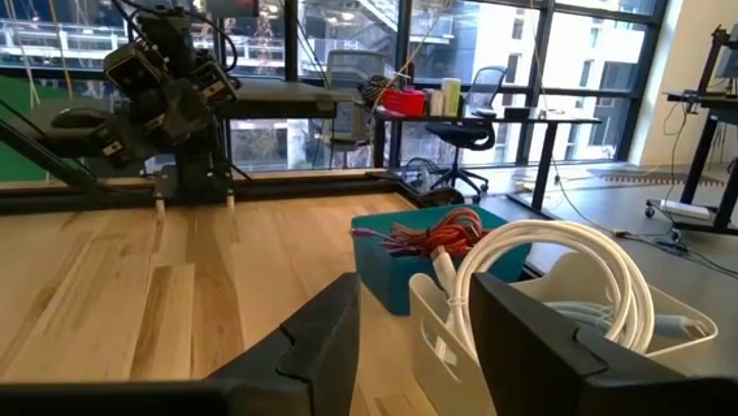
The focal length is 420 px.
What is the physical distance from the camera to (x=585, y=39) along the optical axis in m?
4.54

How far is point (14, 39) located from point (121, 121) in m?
3.53

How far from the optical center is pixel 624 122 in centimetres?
502.9

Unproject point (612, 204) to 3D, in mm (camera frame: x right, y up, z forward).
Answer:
(2135, 28, 3607)

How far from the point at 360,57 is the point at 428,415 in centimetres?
332.6

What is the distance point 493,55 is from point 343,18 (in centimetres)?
161.9

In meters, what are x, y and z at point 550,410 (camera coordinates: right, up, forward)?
(0.029, -0.032, 0.065)

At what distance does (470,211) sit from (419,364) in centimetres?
14.6

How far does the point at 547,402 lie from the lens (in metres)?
0.07

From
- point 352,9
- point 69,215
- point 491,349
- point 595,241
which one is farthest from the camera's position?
point 352,9

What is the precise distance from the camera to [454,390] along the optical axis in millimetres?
272

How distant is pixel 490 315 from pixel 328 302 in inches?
1.35

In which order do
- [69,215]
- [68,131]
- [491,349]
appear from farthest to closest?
[68,131] > [69,215] > [491,349]

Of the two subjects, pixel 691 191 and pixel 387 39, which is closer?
pixel 691 191

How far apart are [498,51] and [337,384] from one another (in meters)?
4.77

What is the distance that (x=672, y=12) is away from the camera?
4.49m

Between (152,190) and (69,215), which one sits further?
(152,190)

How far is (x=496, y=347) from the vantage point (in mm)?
85

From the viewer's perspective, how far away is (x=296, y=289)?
46.4 cm

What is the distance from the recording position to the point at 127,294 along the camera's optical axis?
1.432 feet

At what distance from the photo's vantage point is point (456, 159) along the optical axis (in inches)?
152.38

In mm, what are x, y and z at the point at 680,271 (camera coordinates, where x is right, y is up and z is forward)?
(1916, -388, 2505)

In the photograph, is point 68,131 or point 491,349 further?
point 68,131
